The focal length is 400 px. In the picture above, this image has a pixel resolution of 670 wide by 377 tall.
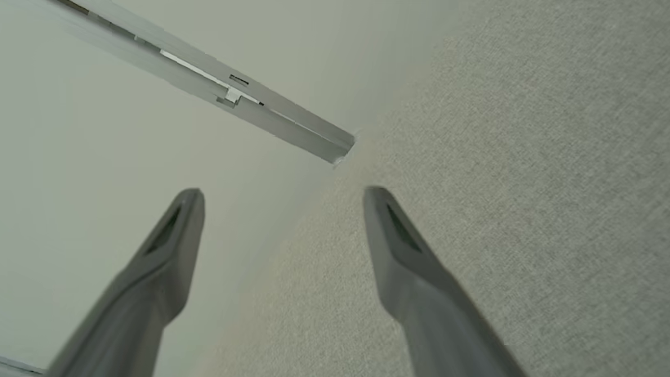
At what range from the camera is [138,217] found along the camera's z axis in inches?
33.01

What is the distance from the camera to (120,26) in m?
0.624

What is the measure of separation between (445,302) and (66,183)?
0.902 m

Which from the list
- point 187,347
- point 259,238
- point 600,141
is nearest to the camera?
point 600,141

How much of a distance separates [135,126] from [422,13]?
0.558 m

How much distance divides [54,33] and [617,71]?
767 millimetres

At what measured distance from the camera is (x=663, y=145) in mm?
191

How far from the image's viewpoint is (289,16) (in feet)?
2.150

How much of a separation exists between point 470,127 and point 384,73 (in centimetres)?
46.5

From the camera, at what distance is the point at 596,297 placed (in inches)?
7.43

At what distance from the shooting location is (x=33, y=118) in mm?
685

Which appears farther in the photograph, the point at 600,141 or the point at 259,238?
the point at 259,238

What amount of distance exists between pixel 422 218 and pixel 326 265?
12.0cm

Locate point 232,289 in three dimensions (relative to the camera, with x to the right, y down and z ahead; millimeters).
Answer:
(-253, 251, 987)

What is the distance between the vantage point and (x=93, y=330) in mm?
65

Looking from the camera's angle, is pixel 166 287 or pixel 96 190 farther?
pixel 96 190

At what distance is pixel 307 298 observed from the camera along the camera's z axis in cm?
38.7

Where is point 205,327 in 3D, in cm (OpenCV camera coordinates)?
(-34.2, 37.1, 104.9)

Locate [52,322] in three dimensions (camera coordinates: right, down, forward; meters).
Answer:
(-0.743, 0.361, 0.973)

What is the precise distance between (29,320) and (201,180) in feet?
2.179

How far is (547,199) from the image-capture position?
0.742 feet

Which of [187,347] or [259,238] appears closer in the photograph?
[259,238]

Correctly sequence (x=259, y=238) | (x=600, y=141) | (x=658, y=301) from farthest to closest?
(x=259, y=238) → (x=600, y=141) → (x=658, y=301)
